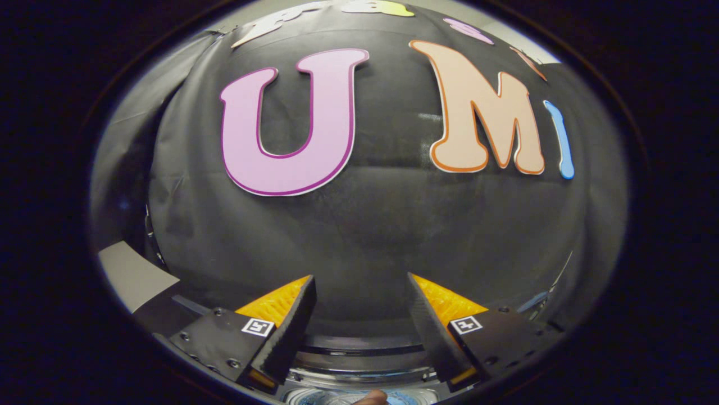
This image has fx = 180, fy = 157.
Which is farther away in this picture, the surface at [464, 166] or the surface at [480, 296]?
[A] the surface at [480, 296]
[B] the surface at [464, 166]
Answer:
[A]
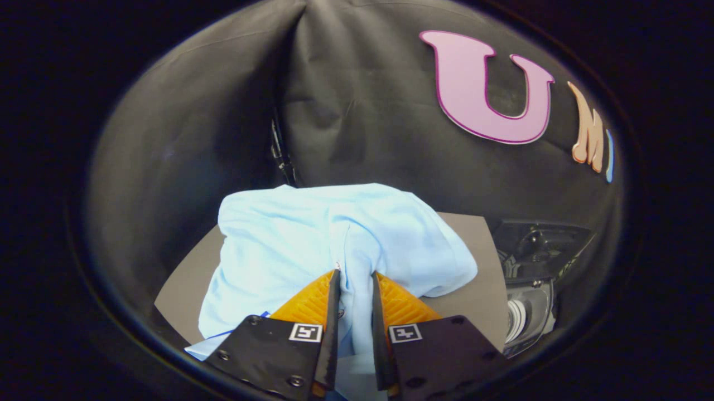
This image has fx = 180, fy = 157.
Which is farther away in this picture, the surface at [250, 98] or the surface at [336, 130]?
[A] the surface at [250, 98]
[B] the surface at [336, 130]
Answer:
[B]
